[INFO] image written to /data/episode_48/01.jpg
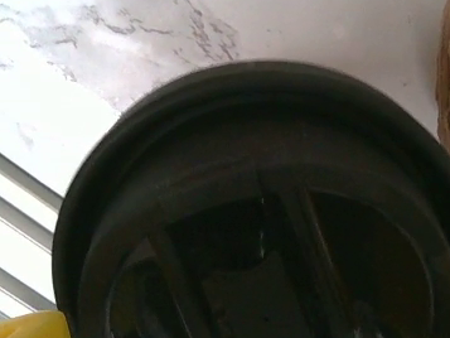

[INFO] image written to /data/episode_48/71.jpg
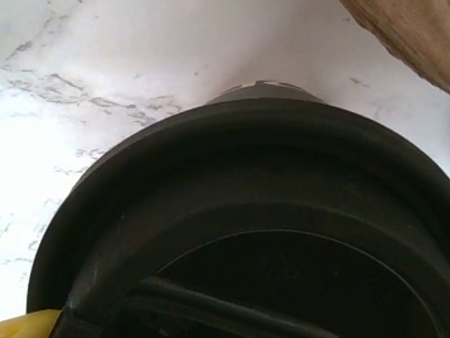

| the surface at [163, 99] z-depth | 192 millimeters. |
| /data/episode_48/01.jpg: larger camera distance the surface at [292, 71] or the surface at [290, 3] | The surface at [290, 3]. |
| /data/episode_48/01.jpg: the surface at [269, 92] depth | 89 millimeters. |
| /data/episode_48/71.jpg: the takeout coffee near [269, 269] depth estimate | 73 millimeters. |
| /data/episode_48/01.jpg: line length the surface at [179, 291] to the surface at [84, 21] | 146 millimeters. |
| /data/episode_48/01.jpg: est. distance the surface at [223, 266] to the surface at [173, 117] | 28 millimeters. |
